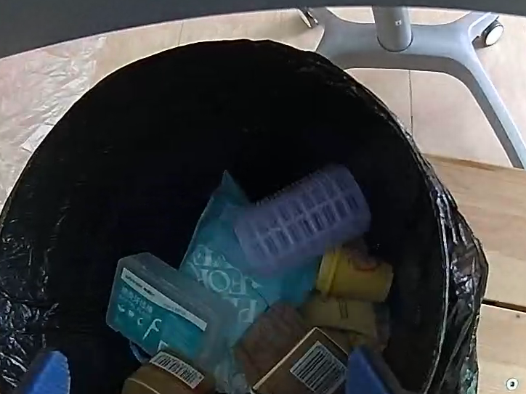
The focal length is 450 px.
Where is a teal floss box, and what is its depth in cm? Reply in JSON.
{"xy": [160, 312], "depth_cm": 26.4}
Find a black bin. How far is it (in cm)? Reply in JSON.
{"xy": [14, 279], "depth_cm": 24.3}
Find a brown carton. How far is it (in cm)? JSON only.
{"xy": [301, 381], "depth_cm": 22.0}
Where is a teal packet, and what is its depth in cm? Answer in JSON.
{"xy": [225, 265], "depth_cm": 27.1}
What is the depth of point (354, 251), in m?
0.25
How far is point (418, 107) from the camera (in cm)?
82.2
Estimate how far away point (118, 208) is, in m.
0.29
